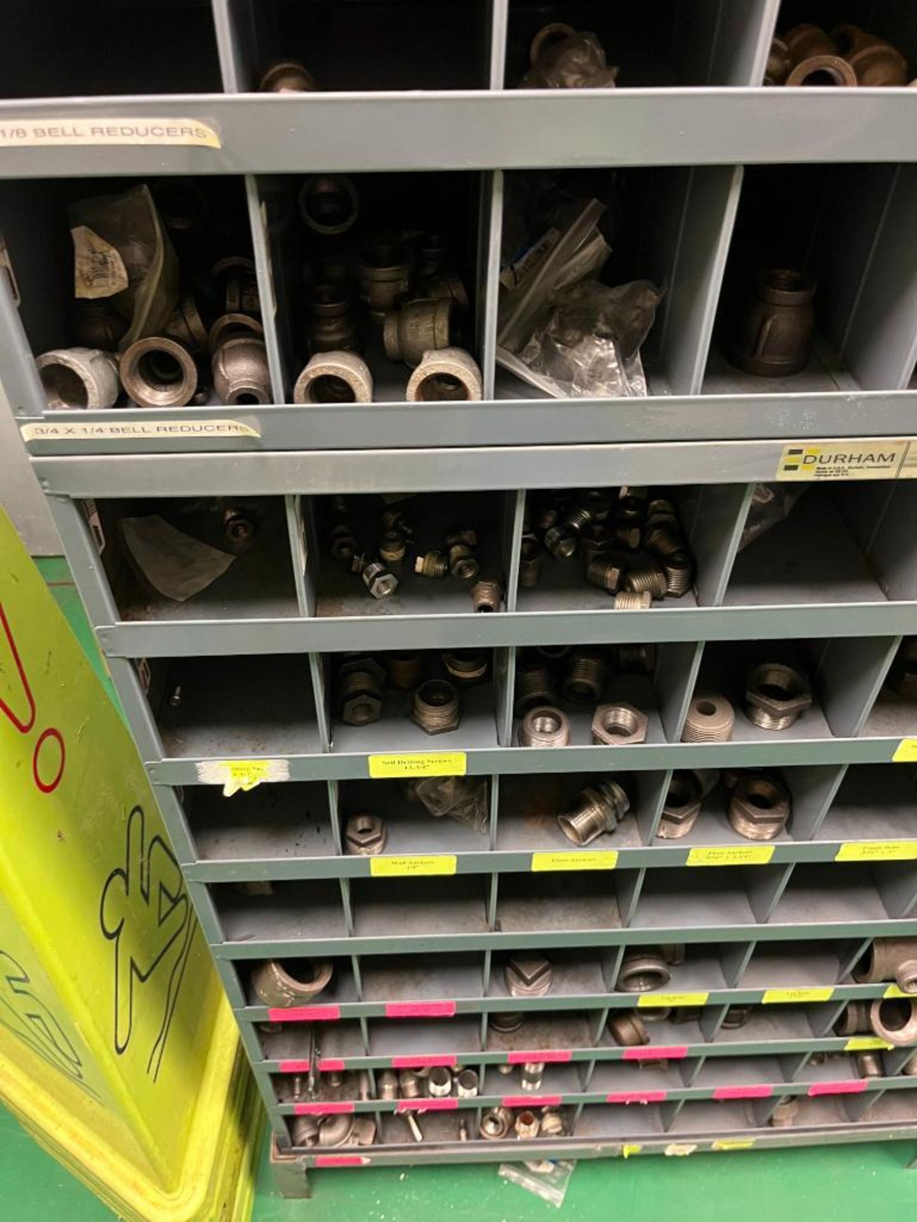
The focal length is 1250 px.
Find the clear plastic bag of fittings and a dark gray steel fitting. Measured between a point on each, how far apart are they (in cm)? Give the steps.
Clear plastic bag of fittings: at (125, 259), depth ≈ 59.5 cm
Dark gray steel fitting: at (777, 325), depth ≈ 60.2 cm
Difference across the image ≈ 31.4 cm
Depth difference = 60.2 - 59.5 = 0.7 cm
Distance = sqrt(difference across the image^2 + depth difference^2) = sqrt(31.4^2 + 0.7^2) = 31.4 cm
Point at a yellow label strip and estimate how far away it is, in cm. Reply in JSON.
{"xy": [418, 764], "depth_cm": 70.5}
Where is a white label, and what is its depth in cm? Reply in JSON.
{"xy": [137, 429], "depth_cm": 56.4}
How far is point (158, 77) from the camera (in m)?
0.602
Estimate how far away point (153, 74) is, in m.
0.605
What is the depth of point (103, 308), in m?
0.604
